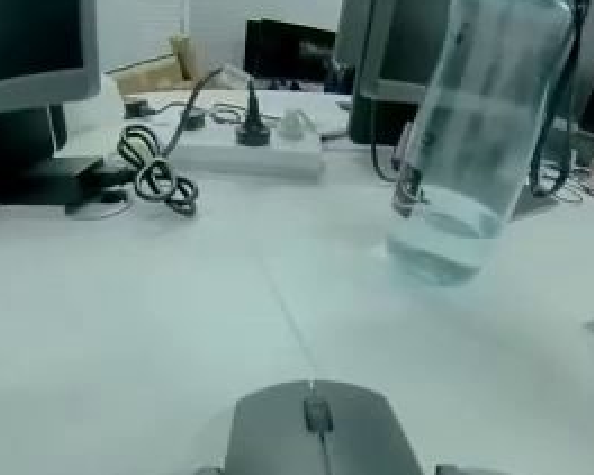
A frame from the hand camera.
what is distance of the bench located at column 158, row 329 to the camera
18.4 cm
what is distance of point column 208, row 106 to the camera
69.7 cm
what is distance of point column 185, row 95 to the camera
81.3 cm
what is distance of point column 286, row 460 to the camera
9.4 cm
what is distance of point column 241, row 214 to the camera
31.4 cm
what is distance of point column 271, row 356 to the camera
17.4 cm
